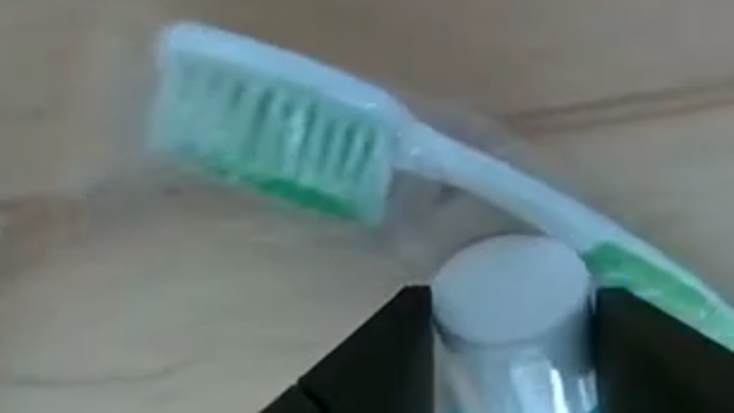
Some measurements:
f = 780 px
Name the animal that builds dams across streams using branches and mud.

The beaver builds dams across streams using branches and mud.

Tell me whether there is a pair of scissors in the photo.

No, there are no scissors in the photo.

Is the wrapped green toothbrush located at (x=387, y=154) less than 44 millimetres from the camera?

No.

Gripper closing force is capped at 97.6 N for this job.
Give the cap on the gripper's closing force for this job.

97.6 N

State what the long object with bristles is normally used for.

It is normally used for cleaning teeth.

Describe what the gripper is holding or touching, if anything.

The gripper appears to be holding a clear container or tube with a round, whitish top between its black jaws.

